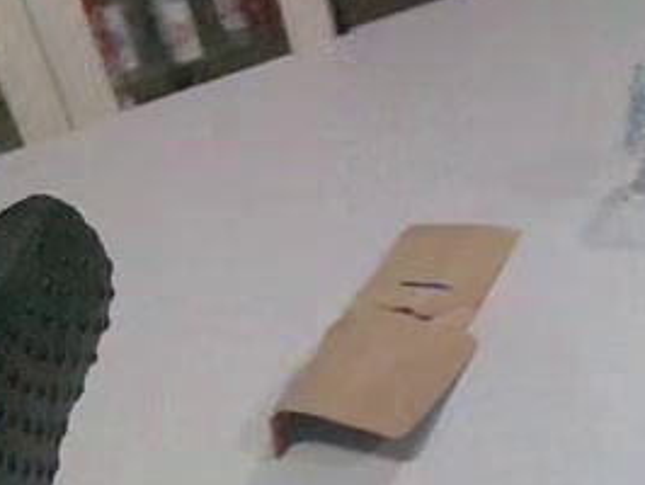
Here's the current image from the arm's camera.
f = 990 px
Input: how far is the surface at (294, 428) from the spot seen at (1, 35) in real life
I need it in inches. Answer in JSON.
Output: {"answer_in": 33.9}
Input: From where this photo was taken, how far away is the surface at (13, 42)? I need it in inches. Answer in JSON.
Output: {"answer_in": 42.9}
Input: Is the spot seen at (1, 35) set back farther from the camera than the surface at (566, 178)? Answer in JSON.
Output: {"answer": true}
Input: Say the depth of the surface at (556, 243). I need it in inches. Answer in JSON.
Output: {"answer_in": 16.3}
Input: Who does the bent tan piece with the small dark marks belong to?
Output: I can't tell from the photo who owns it.
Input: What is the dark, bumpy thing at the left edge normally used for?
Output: Gripping objects
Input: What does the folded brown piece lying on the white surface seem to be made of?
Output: It looks like it's made of thin cardboard or stiff paper.
